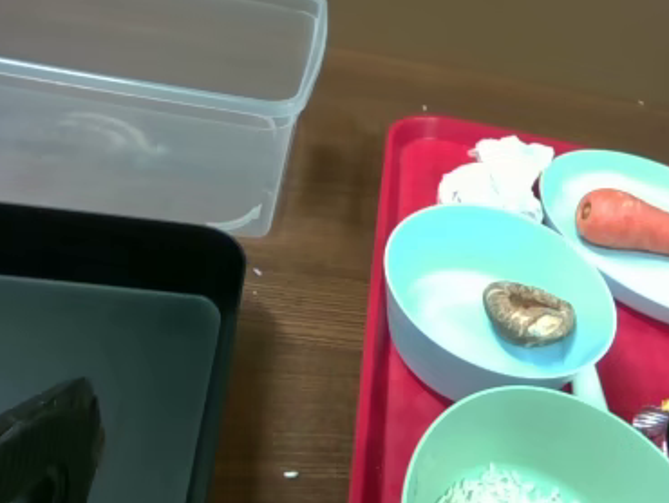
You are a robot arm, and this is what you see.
To come at the orange carrot from its side facing the gripper, should you approach it from its left or right, in the camera's view?
Left.
Which way should the orange carrot slide to reach the nearer side edge of the photo, left or right?
Right.
To get the red serving tray at pixel <655, 355> centred in the shot as soon as possible, should the camera turn left or right?
Right.
